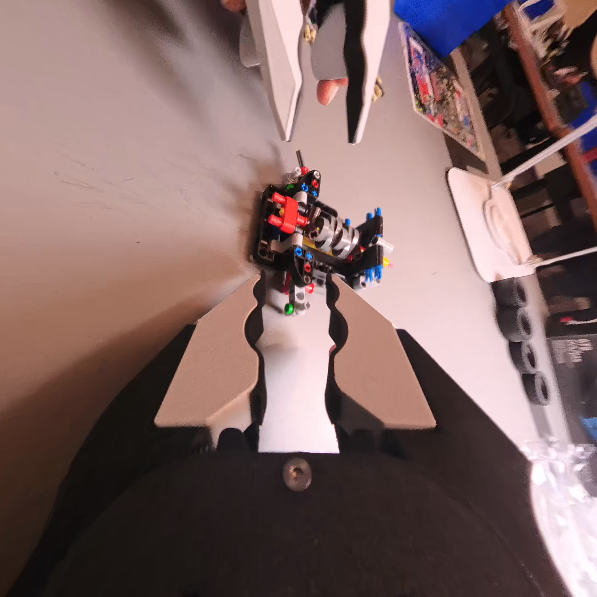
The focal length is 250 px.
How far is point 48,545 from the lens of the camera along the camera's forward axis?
4.4 centimetres

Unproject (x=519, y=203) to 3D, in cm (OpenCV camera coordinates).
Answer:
(145.4, -62.7, 164.8)

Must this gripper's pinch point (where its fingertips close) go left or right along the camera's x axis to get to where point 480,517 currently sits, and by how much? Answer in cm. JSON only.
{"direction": "right", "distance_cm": 3.2}

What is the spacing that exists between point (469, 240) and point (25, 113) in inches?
16.27

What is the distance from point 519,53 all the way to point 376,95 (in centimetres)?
173.9

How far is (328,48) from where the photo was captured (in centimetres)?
16.8

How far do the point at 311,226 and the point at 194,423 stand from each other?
5.12 inches

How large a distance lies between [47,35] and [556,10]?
229.8cm

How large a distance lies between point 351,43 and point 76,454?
9.76 inches

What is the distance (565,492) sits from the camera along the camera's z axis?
0.29 m

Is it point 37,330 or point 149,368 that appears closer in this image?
point 149,368

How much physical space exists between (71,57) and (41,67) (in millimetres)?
17

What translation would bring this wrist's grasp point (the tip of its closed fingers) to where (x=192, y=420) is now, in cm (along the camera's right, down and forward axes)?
(-2.7, 4.5, -9.0)

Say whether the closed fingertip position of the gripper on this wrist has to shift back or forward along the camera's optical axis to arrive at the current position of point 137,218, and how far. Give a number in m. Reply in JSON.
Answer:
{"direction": "back", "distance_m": 0.018}

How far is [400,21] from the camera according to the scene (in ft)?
1.25

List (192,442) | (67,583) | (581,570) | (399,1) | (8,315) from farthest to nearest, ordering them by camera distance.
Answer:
(399,1) → (581,570) → (8,315) → (192,442) → (67,583)

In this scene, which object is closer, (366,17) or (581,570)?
(366,17)

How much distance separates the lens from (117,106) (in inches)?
5.57

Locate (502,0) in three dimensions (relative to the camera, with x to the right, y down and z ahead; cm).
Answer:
(30.0, -43.8, 36.9)

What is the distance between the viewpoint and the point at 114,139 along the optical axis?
0.14 meters

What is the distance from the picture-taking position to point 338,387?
7.1cm

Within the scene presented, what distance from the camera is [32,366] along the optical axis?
0.10 metres

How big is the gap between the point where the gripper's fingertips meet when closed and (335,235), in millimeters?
40

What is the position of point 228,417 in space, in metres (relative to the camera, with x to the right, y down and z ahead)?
(-0.018, 0.031, 0.065)

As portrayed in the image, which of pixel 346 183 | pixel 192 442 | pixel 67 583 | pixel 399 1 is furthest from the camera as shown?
pixel 399 1

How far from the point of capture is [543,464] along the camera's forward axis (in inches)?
11.46

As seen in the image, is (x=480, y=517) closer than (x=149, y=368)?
Yes
